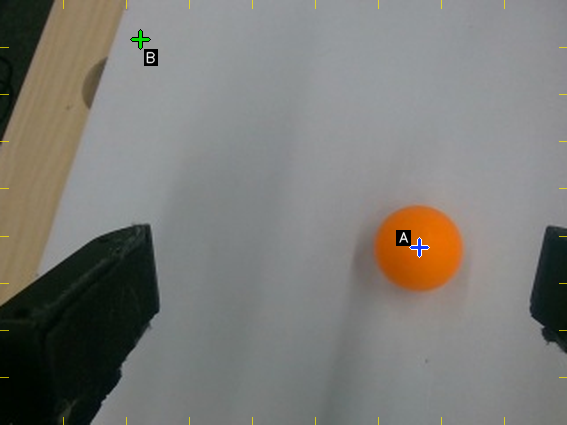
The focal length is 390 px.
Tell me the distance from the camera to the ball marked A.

16.5 cm.

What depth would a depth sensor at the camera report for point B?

28.7 cm.

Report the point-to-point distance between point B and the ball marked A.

24.8 cm.

